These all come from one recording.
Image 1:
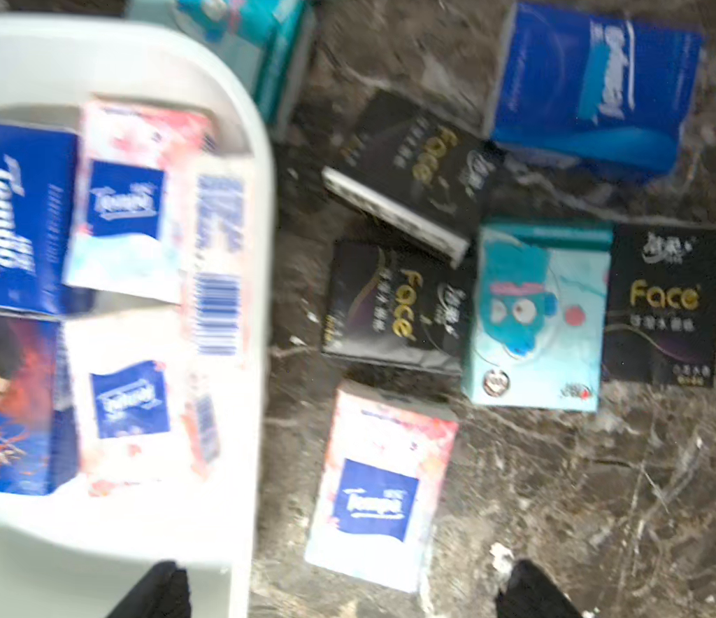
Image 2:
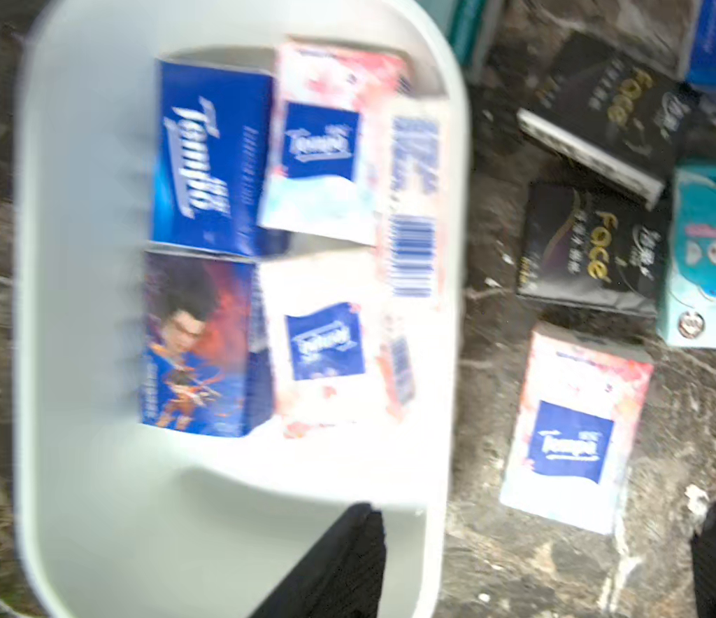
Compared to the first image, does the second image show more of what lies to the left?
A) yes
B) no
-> A
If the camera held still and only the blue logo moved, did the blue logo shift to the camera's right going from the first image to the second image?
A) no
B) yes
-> B
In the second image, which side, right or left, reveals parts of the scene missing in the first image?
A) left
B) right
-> A
